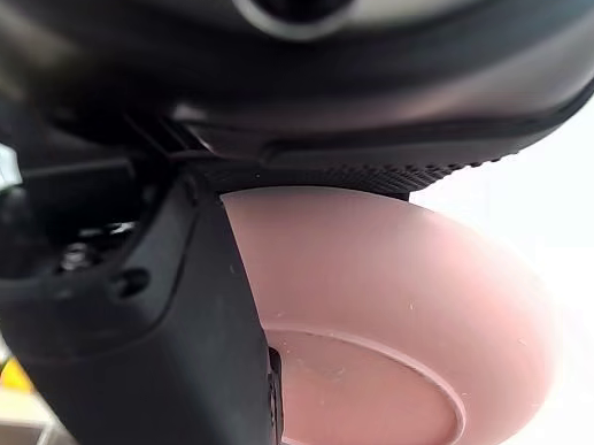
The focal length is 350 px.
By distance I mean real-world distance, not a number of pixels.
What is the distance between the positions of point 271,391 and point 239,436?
0.072ft

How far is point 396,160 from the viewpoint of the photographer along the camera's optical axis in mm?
63

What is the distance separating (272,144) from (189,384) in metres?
0.042

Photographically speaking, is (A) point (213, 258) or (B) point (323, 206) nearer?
(A) point (213, 258)

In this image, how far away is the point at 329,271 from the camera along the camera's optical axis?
0.096 m

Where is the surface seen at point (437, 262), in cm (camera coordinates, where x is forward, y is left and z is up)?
(9.4, -3.9, -1.1)

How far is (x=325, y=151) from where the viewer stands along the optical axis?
61 millimetres

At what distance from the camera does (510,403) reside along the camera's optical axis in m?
0.105

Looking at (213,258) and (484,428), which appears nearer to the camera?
(213,258)

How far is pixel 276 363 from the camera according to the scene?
11.3cm

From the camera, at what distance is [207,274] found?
0.203ft

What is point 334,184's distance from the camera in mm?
93

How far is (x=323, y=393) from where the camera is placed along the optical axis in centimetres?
13.8

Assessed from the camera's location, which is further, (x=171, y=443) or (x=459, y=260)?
(x=459, y=260)

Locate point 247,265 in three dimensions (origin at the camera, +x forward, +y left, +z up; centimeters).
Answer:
(10.0, 1.4, -1.2)

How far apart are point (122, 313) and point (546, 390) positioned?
126 mm

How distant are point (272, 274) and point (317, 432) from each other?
0.326 ft
